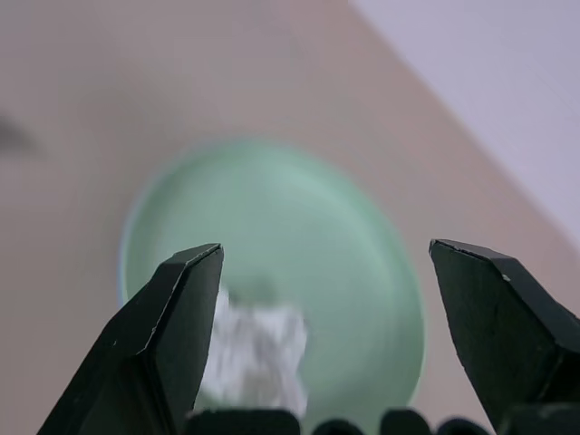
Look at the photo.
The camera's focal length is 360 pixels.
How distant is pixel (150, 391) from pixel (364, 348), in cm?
19.9 centimetres
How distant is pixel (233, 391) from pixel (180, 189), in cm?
12.2 centimetres
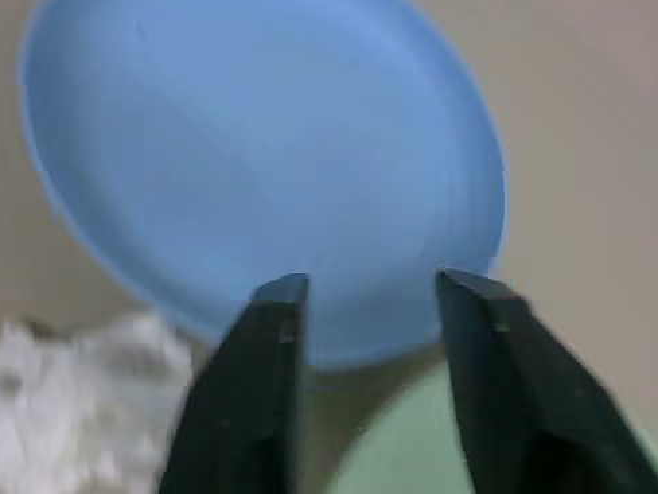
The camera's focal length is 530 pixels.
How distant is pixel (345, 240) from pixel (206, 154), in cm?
6.6 centimetres
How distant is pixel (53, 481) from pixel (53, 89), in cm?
12.8 centimetres
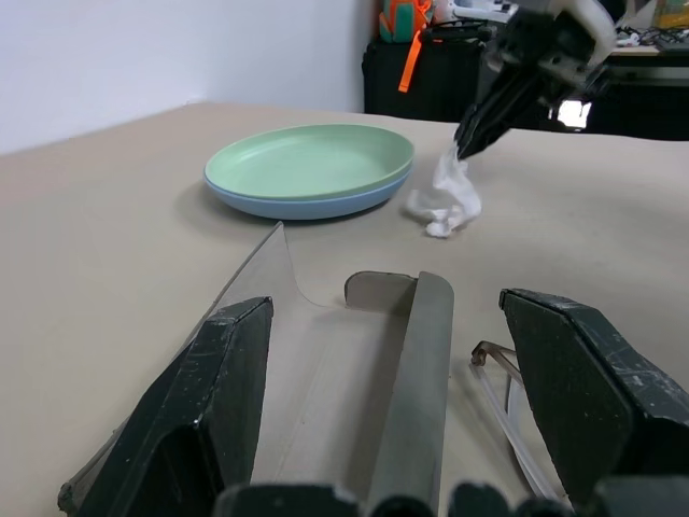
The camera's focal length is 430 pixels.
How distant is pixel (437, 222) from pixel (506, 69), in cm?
11.4 centimetres
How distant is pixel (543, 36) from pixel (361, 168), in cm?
19.1 centimetres
